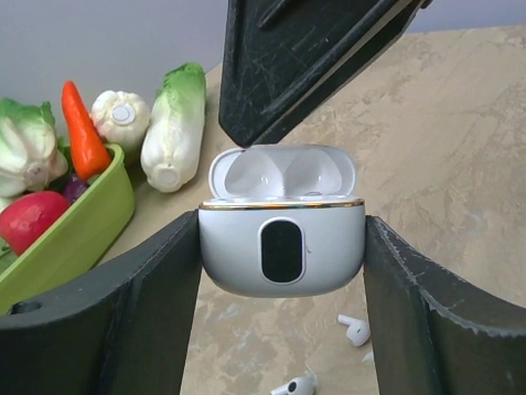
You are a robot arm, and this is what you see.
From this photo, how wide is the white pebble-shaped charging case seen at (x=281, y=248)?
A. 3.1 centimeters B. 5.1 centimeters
B
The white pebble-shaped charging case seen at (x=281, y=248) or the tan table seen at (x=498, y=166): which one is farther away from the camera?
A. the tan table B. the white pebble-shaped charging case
A
